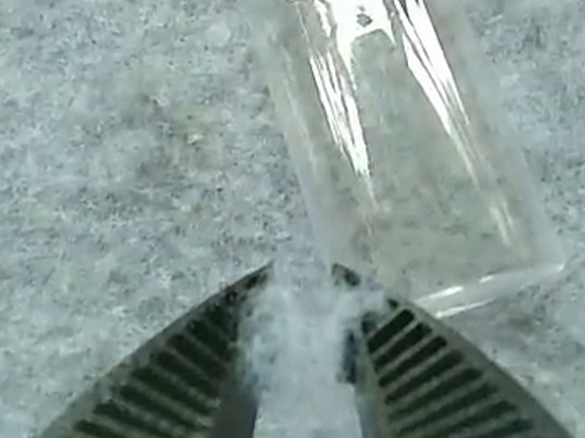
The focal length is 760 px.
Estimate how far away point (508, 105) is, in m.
0.169
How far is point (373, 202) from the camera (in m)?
0.167
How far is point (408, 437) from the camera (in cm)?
9.3
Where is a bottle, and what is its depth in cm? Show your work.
Pixel: (417, 184)
Edges: (270, 95), (467, 20)
Apparent span = √((467 - 270)² + (95 - 20)²) = 211 px
Actual span ≈ 4.8 cm
Depth = focal length × actual span / apparent span = 760 × 4.8 / 211 = 17.3 cm
